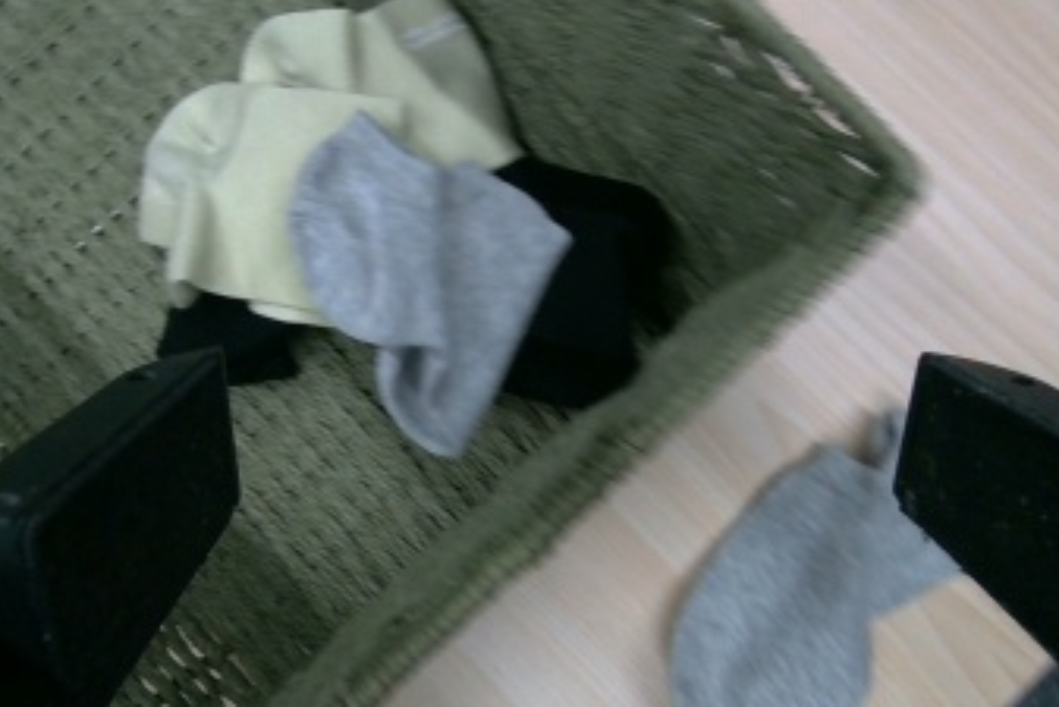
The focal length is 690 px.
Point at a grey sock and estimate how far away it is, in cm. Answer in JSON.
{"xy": [821, 557], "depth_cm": 26.0}
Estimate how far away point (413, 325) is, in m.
0.20
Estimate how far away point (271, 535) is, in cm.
26.5
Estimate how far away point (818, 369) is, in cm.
26.7
